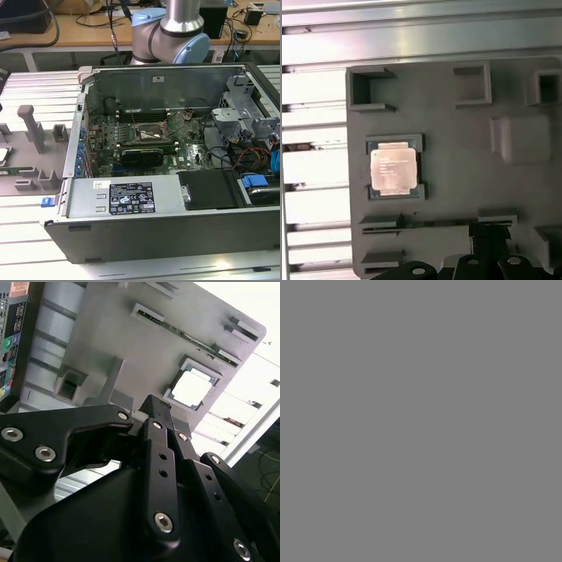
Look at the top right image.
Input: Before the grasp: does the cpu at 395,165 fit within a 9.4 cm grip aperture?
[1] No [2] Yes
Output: [2]
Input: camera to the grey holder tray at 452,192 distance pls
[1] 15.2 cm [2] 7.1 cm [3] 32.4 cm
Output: [3]
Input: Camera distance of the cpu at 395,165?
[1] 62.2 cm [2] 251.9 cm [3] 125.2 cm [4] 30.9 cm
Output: [4]
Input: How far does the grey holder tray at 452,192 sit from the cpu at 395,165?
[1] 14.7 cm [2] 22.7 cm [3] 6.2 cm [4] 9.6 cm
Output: [3]
